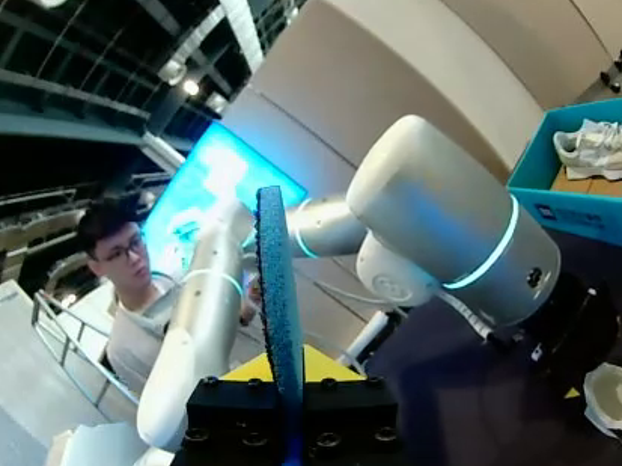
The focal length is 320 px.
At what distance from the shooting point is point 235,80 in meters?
6.758

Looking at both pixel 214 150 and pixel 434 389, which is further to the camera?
pixel 214 150

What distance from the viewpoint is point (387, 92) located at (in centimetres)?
162.4

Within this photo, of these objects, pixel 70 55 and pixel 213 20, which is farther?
pixel 213 20

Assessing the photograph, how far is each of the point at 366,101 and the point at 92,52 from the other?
208.16 inches

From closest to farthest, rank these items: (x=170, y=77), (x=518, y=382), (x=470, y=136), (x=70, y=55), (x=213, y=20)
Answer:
(x=518, y=382) < (x=470, y=136) < (x=70, y=55) < (x=213, y=20) < (x=170, y=77)

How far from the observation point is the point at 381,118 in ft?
5.660

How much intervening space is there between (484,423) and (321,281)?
174.6 centimetres

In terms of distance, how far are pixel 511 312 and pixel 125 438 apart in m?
0.596

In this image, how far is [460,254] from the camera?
215 millimetres

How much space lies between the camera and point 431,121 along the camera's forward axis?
1.642 meters

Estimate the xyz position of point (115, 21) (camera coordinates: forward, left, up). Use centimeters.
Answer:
(379.0, 331.6, 365.9)

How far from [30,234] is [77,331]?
570.5 cm

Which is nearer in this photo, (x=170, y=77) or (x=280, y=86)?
(x=280, y=86)

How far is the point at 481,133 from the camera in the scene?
1571mm

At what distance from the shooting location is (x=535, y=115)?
5.778ft

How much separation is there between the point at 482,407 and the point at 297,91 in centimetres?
177.5

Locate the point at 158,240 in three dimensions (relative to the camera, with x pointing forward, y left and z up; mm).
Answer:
(1720, 893, -46)

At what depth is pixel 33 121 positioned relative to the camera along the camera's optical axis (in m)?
3.474

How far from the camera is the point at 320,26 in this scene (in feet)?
4.881

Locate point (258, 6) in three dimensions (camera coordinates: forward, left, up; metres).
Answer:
(5.359, 1.036, 4.732)

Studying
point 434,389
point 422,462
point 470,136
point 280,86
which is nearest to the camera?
point 422,462

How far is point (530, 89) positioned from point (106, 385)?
136.09 inches
